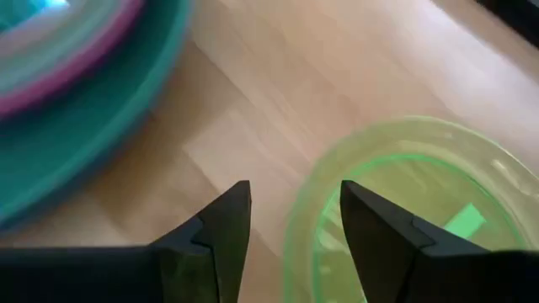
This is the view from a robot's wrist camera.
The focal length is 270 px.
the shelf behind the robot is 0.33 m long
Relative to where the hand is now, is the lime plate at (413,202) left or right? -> right
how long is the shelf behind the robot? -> 0.33 m
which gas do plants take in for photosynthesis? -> carbon dioxide
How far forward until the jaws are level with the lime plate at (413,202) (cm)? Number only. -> 3.2
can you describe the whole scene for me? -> a black two-fingered gripper is reaching in over a light wooden surface. there's a teal round dish with something pink-rimmed on it to one side, and a see-through yellow-green disc-like item on the other. the picture is a bit blurry.
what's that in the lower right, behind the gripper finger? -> a see-through yellow-green round plate or lid
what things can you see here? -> a teal round dish with pink-rimmed dishware on it, a see-through yellow-green round item, two black gripper fingers and a wooden surface.
